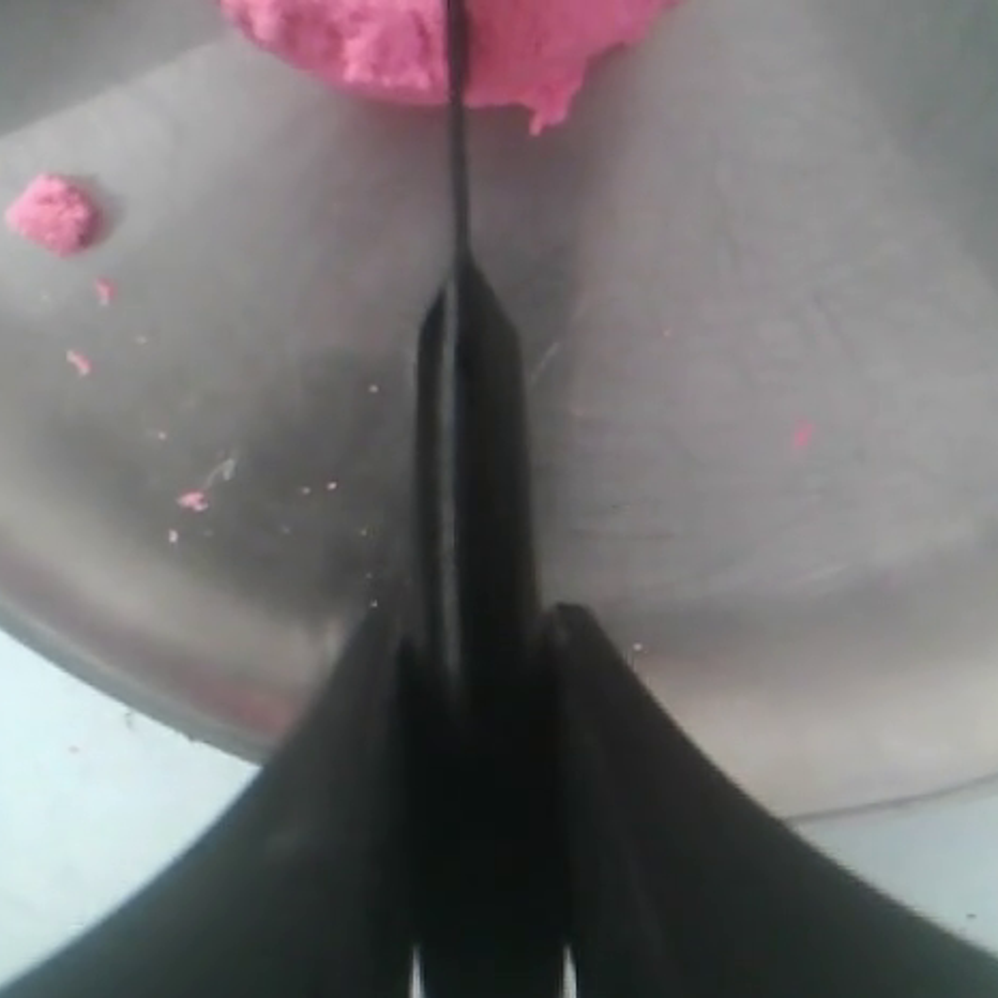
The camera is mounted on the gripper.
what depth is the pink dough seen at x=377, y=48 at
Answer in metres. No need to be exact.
That's 0.11 metres.
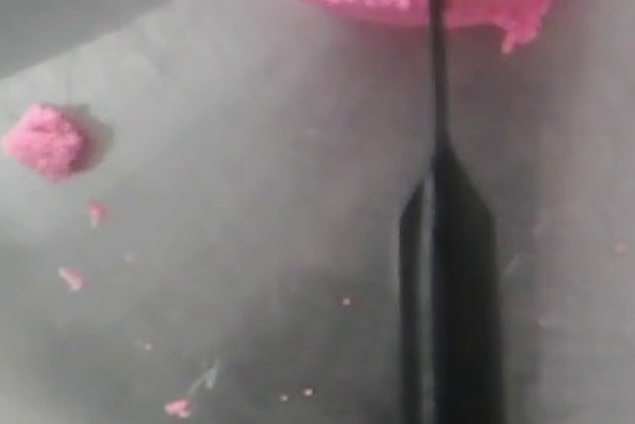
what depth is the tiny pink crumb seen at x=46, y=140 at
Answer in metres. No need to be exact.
That's 0.13 metres.
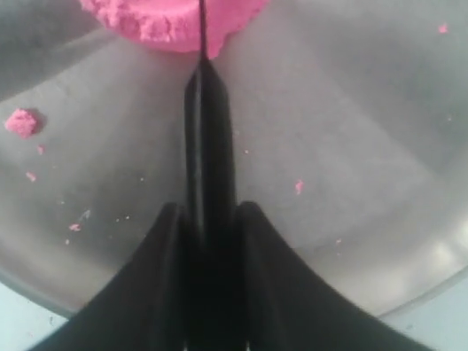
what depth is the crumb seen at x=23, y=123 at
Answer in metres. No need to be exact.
That's 0.16 metres.
